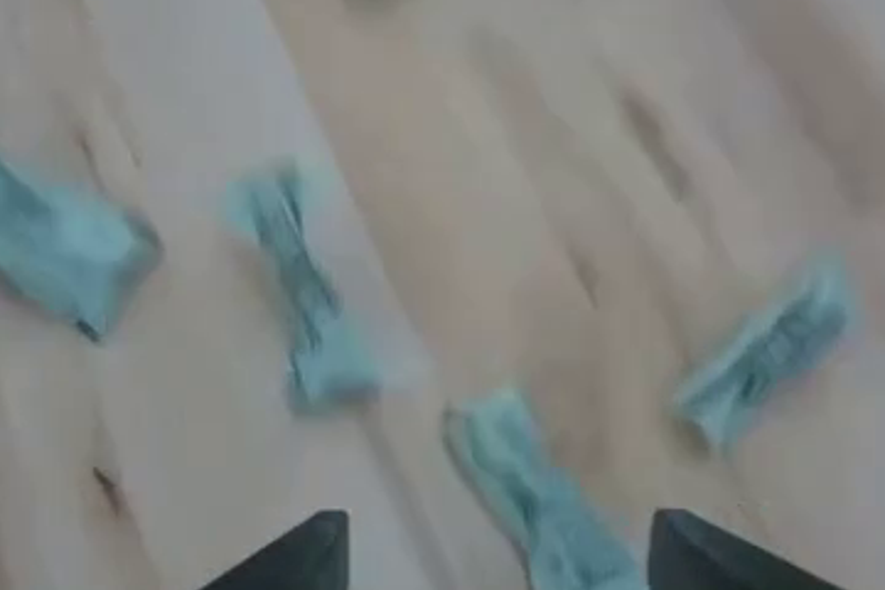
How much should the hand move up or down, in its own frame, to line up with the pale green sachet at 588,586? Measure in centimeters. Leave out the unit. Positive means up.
-4.0
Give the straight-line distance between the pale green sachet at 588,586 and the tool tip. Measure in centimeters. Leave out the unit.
6.7
